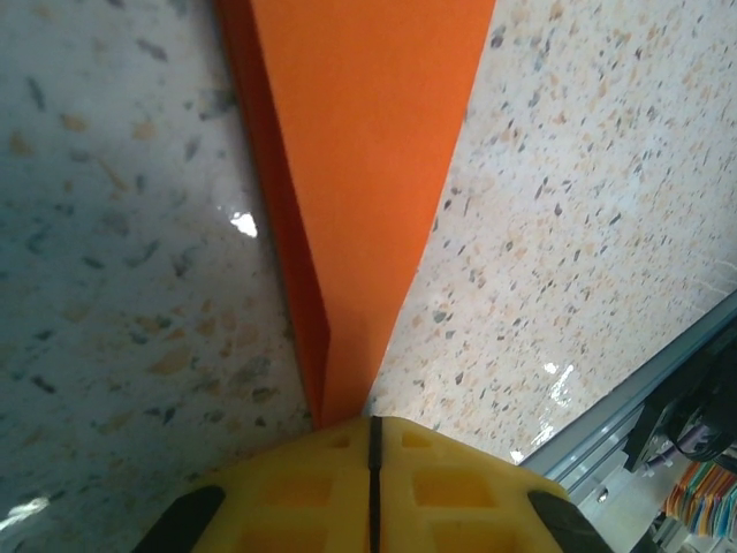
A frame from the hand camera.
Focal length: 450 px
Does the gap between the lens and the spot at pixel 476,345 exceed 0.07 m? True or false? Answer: true
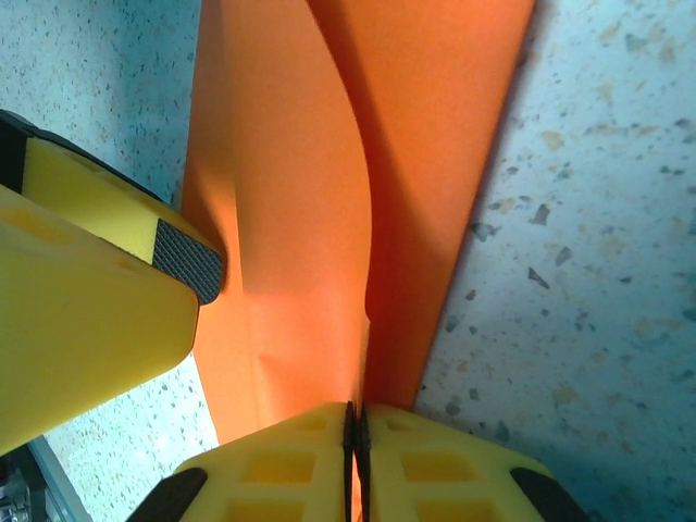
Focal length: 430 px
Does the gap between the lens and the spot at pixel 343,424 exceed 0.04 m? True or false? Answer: true
